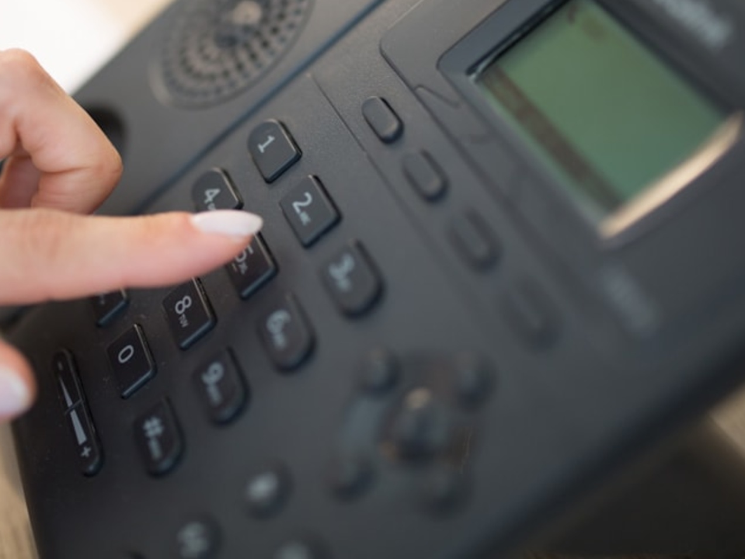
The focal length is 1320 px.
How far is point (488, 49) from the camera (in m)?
0.301
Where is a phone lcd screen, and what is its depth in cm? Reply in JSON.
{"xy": [598, 105], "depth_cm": 28.4}
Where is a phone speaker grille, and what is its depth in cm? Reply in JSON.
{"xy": [235, 27], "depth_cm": 37.2}
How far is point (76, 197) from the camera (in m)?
0.341
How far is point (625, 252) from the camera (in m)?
0.257
